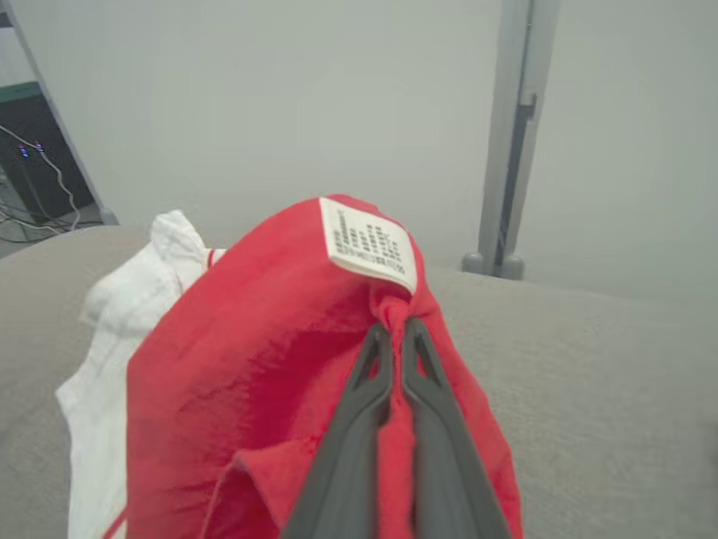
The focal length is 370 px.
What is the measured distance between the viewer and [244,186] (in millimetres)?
825

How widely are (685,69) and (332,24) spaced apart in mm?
491

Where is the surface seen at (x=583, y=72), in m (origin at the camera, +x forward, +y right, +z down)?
(0.493, 0.304, -0.268)

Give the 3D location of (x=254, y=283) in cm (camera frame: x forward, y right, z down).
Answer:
(12.6, -3.5, 0.5)

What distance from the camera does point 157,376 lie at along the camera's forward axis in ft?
0.428

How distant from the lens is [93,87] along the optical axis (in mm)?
855

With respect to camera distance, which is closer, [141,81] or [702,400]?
[702,400]

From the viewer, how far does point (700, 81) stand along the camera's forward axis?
1.439ft

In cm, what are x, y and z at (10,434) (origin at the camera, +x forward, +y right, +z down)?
(25.3, -23.7, 11.2)

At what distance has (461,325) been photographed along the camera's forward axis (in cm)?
31.3

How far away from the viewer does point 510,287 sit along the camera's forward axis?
1.227 feet

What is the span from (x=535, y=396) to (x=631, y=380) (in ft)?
0.254

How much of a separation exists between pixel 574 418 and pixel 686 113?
48.7 cm

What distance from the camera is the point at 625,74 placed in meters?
0.473

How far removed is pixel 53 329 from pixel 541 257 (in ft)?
2.223

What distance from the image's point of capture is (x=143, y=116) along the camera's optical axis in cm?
83.8

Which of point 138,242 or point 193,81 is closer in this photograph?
point 138,242

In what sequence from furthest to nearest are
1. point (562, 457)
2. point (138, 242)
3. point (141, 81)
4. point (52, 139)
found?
point (52, 139), point (141, 81), point (138, 242), point (562, 457)

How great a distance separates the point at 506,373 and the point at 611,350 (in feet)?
0.313

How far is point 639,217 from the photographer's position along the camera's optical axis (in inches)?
21.37

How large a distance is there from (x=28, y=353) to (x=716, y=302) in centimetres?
89.5

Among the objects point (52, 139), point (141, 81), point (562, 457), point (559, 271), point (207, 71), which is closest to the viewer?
point (562, 457)

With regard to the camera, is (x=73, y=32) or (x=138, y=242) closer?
(x=138, y=242)
